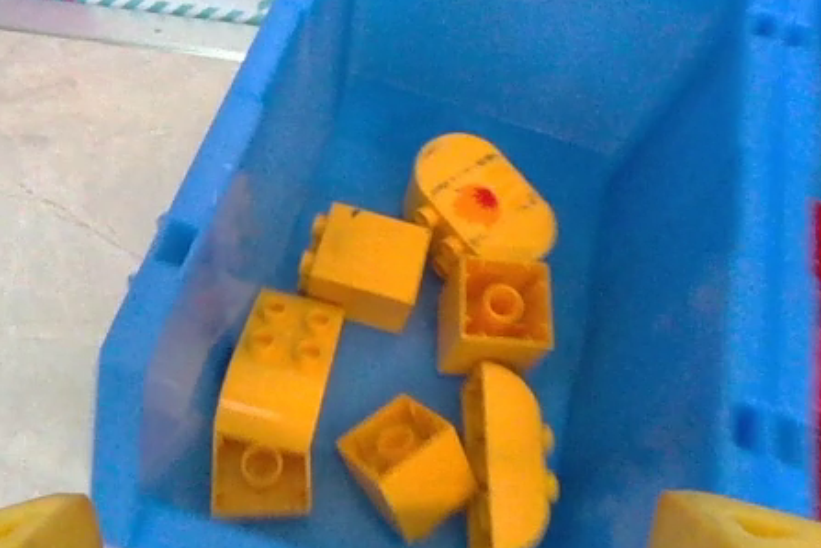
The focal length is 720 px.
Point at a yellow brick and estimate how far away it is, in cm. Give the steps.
Location: (494, 300)
Edge pixels: (495, 260), (495, 361)
Size in pixels = 361 - 260 = 101 px
Actual size ≈ 3.6 cm
Depth = focal length · actual size / size in pixels = 720 · 3.6 / 101 = 25.7 cm
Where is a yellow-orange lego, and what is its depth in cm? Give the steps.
Location: (404, 453)
Edge pixels: (375, 414), (449, 514)
Size in pixels = √((449 - 375)² + (514 - 414)²) = 124 px
Actual size ≈ 4.2 cm
Depth = focal length · actual size / size in pixels = 720 · 4.2 / 124 = 24.4 cm
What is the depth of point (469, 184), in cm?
28.0
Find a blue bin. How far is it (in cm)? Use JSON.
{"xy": [649, 65], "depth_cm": 27.2}
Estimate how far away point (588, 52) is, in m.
0.275
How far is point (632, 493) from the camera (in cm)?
21.1
